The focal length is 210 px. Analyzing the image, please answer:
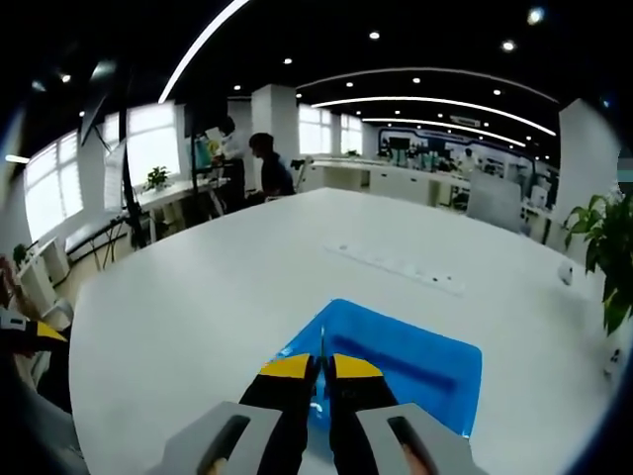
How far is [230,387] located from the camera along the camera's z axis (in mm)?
169

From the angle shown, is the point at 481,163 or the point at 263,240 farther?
the point at 481,163

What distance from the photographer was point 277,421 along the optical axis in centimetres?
4.6

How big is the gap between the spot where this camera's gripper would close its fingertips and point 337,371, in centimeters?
4.3

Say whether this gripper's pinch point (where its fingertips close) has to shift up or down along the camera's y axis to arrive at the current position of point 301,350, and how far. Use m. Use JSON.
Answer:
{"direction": "down", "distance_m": 0.028}

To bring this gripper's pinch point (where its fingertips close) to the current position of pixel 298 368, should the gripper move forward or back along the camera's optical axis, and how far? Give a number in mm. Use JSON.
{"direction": "back", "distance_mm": 42}

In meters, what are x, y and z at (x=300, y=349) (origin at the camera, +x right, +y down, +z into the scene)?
(-0.017, 0.088, 0.175)

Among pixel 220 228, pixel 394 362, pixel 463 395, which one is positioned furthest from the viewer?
pixel 220 228

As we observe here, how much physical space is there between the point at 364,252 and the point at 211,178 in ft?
6.990

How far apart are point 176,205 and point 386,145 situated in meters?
5.262

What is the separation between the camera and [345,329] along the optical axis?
22.0cm

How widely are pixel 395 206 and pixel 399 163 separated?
4802 mm

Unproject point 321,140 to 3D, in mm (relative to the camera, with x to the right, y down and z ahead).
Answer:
(73, -3113, 5203)

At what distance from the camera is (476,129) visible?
11.368ft

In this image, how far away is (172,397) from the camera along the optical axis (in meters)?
0.140

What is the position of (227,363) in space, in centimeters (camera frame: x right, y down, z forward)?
(-10.3, 12.5, 19.6)

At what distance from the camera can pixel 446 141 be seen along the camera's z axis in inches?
162.61

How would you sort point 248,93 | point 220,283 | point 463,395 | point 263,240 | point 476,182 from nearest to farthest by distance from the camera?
point 463,395, point 220,283, point 263,240, point 476,182, point 248,93

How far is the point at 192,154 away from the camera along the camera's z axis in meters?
1.297

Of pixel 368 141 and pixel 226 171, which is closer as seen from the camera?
pixel 226 171

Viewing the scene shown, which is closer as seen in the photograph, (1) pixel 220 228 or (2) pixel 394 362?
(2) pixel 394 362

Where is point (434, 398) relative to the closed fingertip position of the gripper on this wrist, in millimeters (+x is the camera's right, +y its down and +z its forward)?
(111, 84, 21)

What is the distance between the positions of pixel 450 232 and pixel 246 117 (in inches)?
188.33

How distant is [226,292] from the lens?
0.310 metres

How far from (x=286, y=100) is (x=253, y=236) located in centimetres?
392.9

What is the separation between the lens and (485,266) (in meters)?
0.364

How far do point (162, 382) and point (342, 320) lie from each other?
0.745 feet
